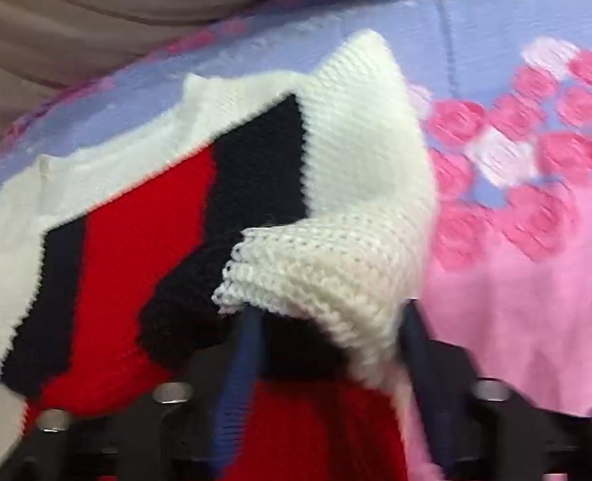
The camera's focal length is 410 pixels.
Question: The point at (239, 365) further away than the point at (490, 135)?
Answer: no

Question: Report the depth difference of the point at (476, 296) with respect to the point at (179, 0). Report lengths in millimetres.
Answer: around -223 mm

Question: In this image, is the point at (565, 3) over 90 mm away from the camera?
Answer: yes

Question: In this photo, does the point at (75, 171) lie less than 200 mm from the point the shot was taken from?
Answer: no

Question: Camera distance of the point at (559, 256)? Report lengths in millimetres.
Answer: around 135 mm

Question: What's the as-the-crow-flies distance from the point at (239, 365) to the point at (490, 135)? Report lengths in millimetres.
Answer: around 160 mm

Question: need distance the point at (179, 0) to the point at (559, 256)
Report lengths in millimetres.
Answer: around 412 mm

